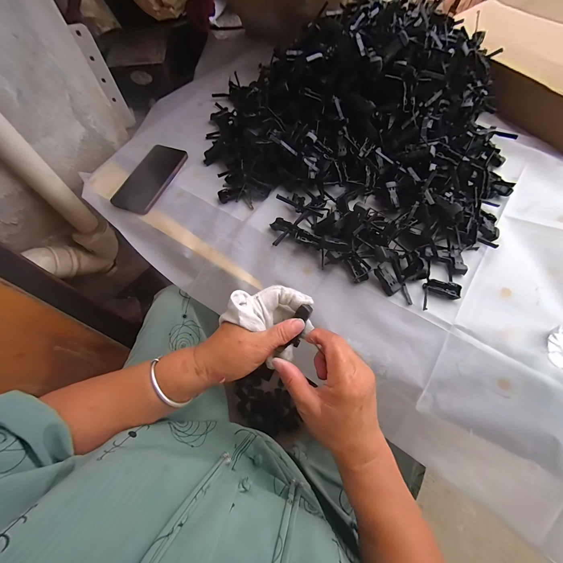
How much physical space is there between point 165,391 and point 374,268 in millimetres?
316

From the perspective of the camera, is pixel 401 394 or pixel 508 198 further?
pixel 508 198

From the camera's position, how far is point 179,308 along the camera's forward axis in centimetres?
44.5

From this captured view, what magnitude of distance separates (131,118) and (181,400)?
681 millimetres

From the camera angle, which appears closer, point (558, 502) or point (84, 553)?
point (84, 553)

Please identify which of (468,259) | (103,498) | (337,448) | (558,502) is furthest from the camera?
(468,259)

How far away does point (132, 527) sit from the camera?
7.18 inches

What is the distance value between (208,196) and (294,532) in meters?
0.485

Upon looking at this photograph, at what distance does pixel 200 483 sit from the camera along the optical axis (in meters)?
0.230

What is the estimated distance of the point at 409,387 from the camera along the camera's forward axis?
0.338 meters

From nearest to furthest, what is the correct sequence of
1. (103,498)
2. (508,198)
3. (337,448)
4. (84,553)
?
(84,553)
(103,498)
(337,448)
(508,198)

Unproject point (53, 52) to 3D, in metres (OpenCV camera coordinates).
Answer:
(-0.386, -0.388, 0.452)

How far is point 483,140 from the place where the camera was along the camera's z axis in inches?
19.22

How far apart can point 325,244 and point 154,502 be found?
0.342m

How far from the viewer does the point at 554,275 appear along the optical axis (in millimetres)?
390

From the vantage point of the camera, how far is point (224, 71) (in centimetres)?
69.5

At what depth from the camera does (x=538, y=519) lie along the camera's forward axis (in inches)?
11.17

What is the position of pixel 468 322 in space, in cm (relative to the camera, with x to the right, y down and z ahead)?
(26.2, 5.8, 37.4)

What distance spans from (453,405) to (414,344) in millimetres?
81

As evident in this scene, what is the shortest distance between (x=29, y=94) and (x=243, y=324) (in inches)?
22.45

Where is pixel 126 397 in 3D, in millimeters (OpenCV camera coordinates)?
(-157, 117, 270)

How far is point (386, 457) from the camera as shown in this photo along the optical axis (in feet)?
0.827

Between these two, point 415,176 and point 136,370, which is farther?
point 415,176
